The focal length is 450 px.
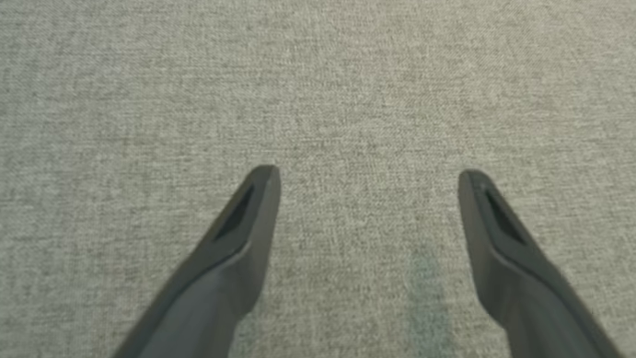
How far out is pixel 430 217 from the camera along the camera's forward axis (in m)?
0.13

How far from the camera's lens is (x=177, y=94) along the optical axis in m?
0.14

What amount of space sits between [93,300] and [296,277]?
0.161 ft

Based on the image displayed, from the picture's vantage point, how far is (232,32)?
0.16 metres

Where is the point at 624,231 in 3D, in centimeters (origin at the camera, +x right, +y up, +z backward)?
(9.8, -1.7, -13.5)

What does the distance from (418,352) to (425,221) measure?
3.7cm

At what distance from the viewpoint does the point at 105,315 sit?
111 mm

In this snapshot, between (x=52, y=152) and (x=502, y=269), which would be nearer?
(x=502, y=269)

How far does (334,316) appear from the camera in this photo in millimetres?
116

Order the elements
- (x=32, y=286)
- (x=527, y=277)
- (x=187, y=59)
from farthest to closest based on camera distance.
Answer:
(x=187, y=59) → (x=32, y=286) → (x=527, y=277)

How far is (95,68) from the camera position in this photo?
0.15m

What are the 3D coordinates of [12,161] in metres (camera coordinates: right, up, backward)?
(-0.083, 0.005, -0.127)

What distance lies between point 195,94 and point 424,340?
0.10m

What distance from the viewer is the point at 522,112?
155 millimetres

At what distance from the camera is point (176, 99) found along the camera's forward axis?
0.468 feet

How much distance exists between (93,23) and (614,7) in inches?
8.74

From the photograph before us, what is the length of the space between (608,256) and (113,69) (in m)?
0.17

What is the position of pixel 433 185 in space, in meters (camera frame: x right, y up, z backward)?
(0.036, -0.002, -0.137)

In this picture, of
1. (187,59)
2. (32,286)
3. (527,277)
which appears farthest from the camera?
(187,59)

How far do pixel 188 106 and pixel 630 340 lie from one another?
14.7cm

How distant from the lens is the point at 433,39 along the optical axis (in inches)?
6.72

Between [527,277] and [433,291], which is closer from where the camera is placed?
[527,277]

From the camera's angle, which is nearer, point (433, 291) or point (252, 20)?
point (433, 291)
